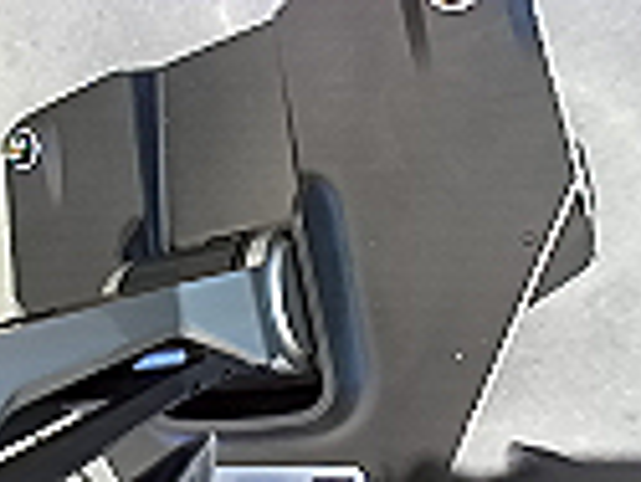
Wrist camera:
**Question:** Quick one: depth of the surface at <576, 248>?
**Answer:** 40.8 cm

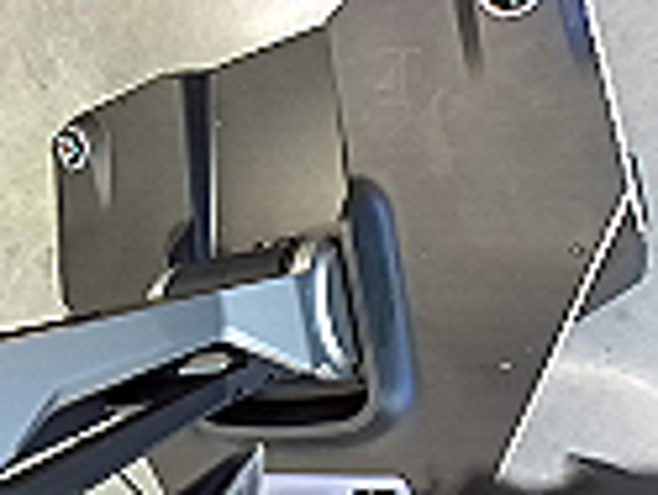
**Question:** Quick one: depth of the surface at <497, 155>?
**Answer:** 39.8 cm

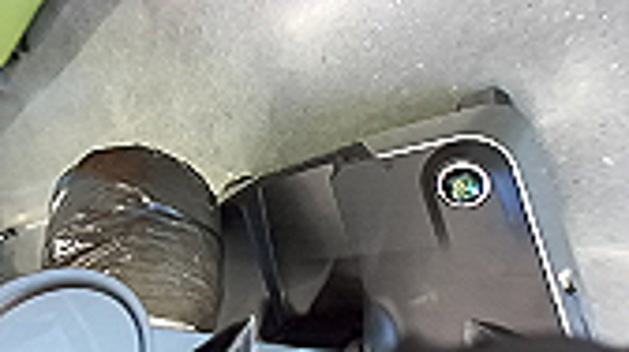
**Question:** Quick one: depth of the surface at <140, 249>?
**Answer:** 44.3 cm

